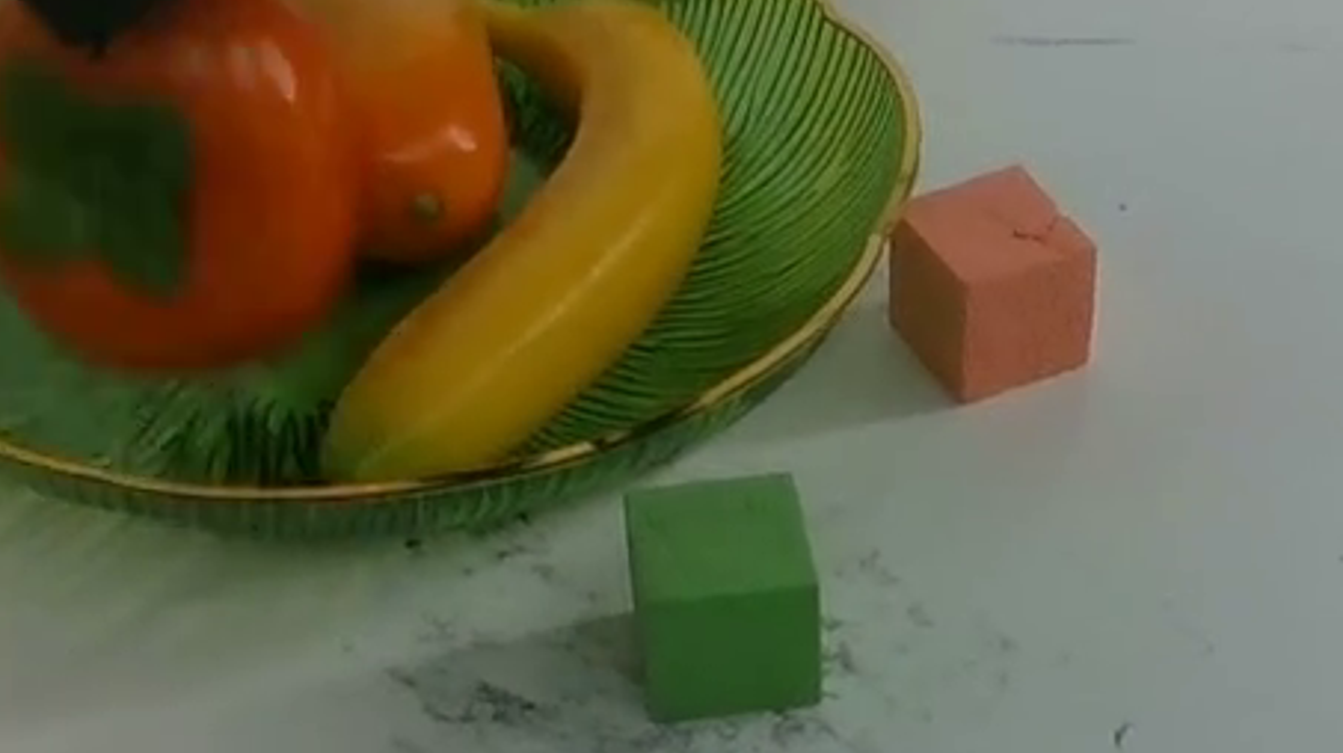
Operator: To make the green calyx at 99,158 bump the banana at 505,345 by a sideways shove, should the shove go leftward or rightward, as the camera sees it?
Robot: rightward
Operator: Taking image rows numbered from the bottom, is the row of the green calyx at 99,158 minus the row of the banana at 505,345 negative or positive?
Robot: positive
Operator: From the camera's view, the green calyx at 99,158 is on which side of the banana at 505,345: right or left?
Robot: left
